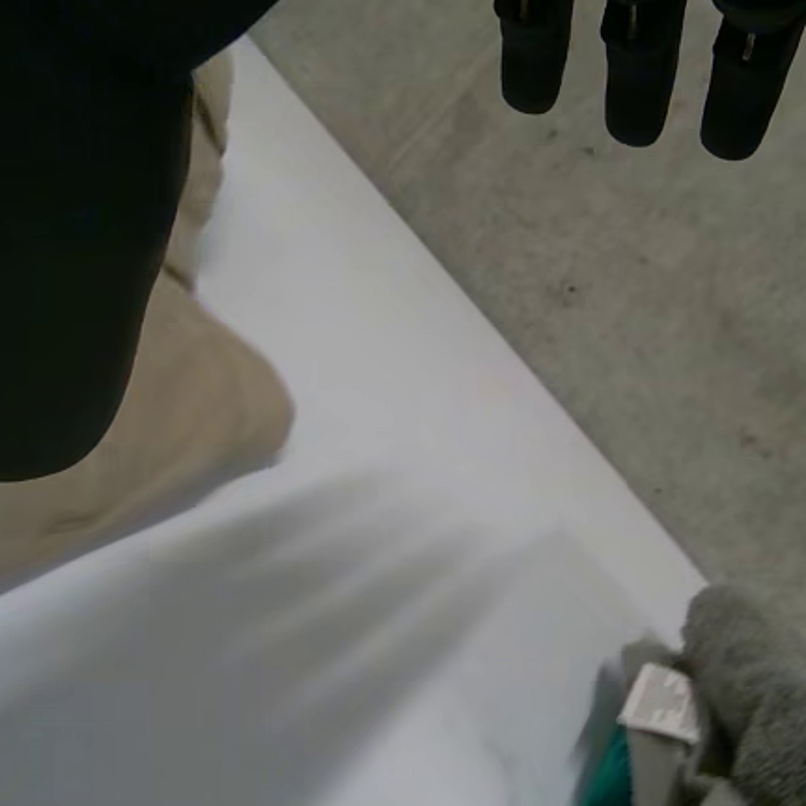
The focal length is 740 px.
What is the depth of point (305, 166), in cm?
59.6
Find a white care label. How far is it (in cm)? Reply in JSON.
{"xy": [659, 706], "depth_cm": 30.1}
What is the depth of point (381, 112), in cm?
70.4
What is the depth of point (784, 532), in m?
0.62
